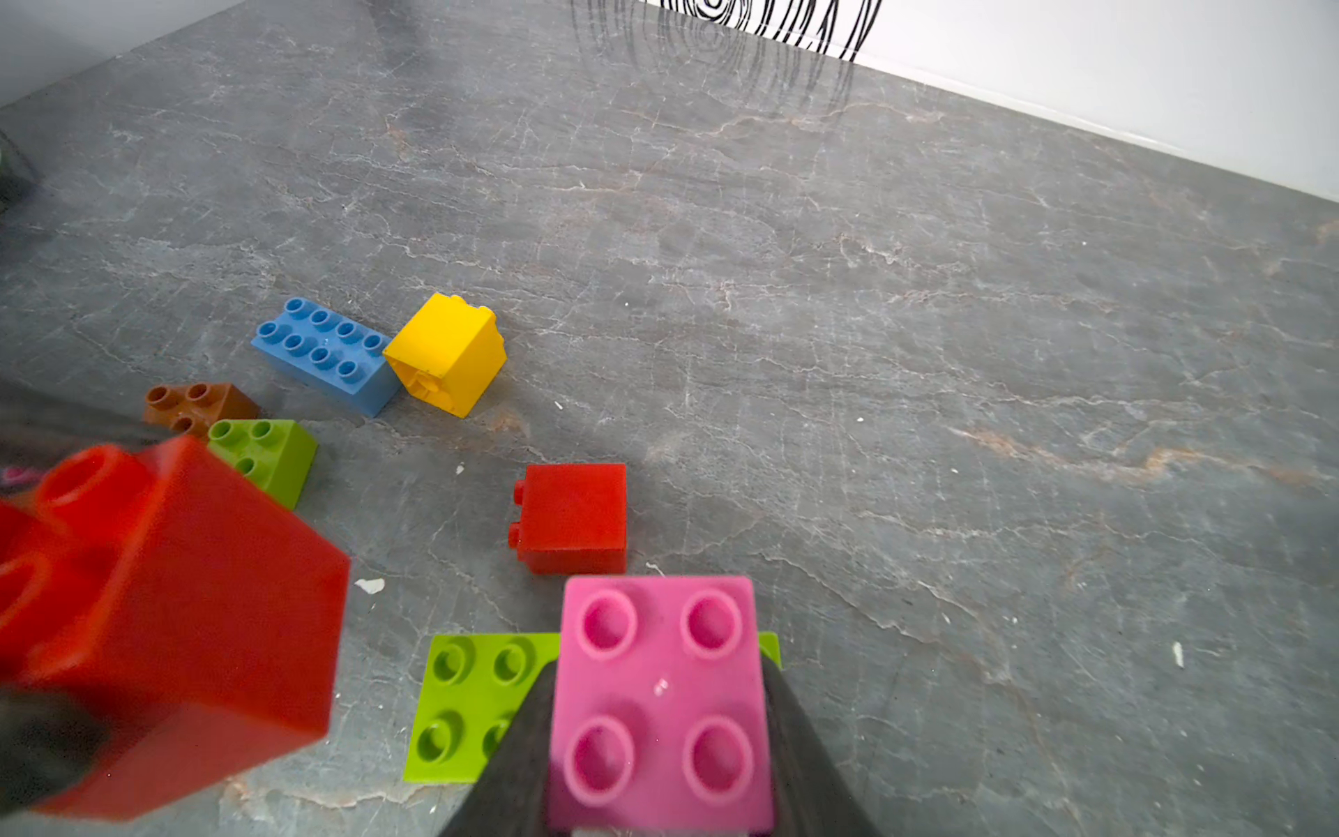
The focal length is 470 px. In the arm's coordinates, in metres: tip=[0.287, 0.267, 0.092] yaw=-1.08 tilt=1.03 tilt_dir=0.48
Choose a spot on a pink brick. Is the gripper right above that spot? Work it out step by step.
Pink brick: pixel (660, 711)
Going straight down, the gripper lands at: (659, 683)
Gap right in the picture ≈ -0.001 m
Gap up in the picture ≈ -0.005 m
Picture right, in the arm's axes = (cos(yaw), sin(yaw)) = (cos(-1.08), sin(-1.08)) = (0.471, -0.882)
Picture up, in the arm's axes = (-sin(yaw), cos(yaw)) = (0.882, 0.471)
Move = gap right · picture right + gap up · picture up = -0.001 · (0.471, -0.882) + (-0.005) · (0.882, 0.471) = (-0.005, -0.001) m
Target = tip + move = (0.287, 0.267) + (-0.005, -0.001) = (0.282, 0.266) m
Distance to move = √((-0.005)² + (-0.001)²) = 0.005 m
Lined up (within 0.02 m)? 0.005 < 0.02, so yes
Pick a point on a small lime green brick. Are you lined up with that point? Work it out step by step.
Small lime green brick: pixel (269, 455)
Going straight down, the gripper lands at: (659, 683)
Gap right in the picture ≈ -0.160 m
Gap up in the picture ≈ 0.081 m
Picture right, in the arm's axes = (cos(yaw), sin(yaw)) = (cos(-1.08), sin(-1.08)) = (0.471, -0.882)
Picture up, in the arm's axes = (-sin(yaw), cos(yaw)) = (0.882, 0.471)
Move = gap right · picture right + gap up · picture up = -0.160 · (0.471, -0.882) + 0.081 · (0.882, 0.471) = (-0.004, 0.179) m
Target = tip + move = (0.287, 0.267) + (-0.004, 0.179) = (0.283, 0.446) m
Distance to move = √((-0.004)² + 0.179²) = 0.179 m
Lined up (within 0.02 m)? 0.179 ≥ 0.02, so no
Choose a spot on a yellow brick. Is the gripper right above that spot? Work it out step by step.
Yellow brick: pixel (445, 354)
Going straight down, the gripper lands at: (659, 683)
Gap right in the picture ≈ -0.094 m
Gap up in the picture ≈ 0.123 m
Picture right, in the arm's axes = (cos(yaw), sin(yaw)) = (cos(-1.08), sin(-1.08)) = (0.471, -0.882)
Picture up, in the arm's axes = (-sin(yaw), cos(yaw)) = (0.882, 0.471)
Move = gap right · picture right + gap up · picture up = -0.094 · (0.471, -0.882) + 0.123 · (0.882, 0.471) = (0.064, 0.141) m
Target = tip + move = (0.287, 0.267) + (0.064, 0.141) = (0.351, 0.408) m
Distance to move = √(0.064² + 0.141²) = 0.155 m
Lined up (within 0.02 m)? 0.155 ≥ 0.02, so no
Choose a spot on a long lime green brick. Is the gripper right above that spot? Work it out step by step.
Long lime green brick: pixel (464, 695)
Going straight down, the gripper lands at: (659, 683)
Gap right in the picture ≈ -0.053 m
Gap up in the picture ≈ 0.000 m
Picture right, in the arm's axes = (cos(yaw), sin(yaw)) = (cos(-1.08), sin(-1.08)) = (0.471, -0.882)
Picture up, in the arm's axes = (-sin(yaw), cos(yaw)) = (0.882, 0.471)
Move = gap right · picture right + gap up · picture up = -0.053 · (0.471, -0.882) + 0.000 · (0.882, 0.471) = (-0.025, 0.047) m
Target = tip + move = (0.287, 0.267) + (-0.025, 0.047) = (0.262, 0.314) m
Distance to move = √((-0.025)² + 0.047²) = 0.053 m
Lined up (within 0.02 m)? 0.053 ≥ 0.02, so no
